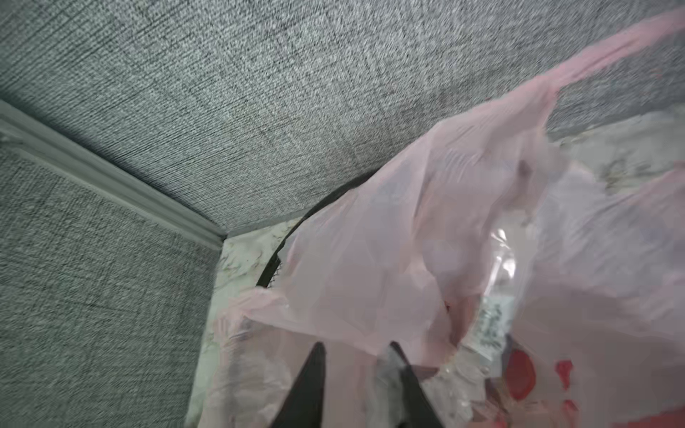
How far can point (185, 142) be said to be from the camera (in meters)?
0.41

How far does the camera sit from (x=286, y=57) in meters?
0.32

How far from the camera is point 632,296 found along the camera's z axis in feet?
0.32

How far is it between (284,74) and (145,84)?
0.633ft

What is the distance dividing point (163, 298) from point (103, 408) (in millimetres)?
170

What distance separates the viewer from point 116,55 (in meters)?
0.30

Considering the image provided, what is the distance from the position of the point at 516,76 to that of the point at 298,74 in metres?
0.32

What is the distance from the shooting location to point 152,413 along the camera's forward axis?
1.412 feet

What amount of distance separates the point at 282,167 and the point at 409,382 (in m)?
0.45

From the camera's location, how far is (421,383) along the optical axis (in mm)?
74

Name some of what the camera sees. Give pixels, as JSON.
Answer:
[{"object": "packaging", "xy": [497, 296]}, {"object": "pink bag", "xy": [370, 259]}]

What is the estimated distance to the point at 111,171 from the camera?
424 millimetres

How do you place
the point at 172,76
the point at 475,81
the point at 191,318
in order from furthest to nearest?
1. the point at 191,318
2. the point at 475,81
3. the point at 172,76

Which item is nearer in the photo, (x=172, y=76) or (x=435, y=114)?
(x=172, y=76)

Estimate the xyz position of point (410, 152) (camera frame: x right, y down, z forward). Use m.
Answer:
(0.033, -0.033, 0.131)

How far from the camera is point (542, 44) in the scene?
32.4cm

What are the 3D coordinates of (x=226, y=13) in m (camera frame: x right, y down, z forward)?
(-0.143, -0.220, 0.275)

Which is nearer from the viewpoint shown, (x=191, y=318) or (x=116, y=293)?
(x=116, y=293)
